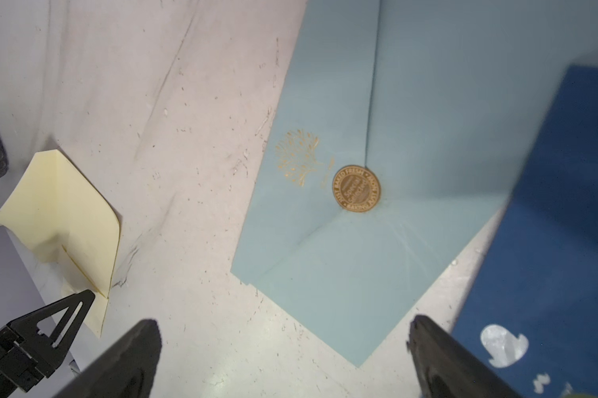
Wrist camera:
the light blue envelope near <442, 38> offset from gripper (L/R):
right 6.3 centimeters
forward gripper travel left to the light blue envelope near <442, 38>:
5.5 centimeters
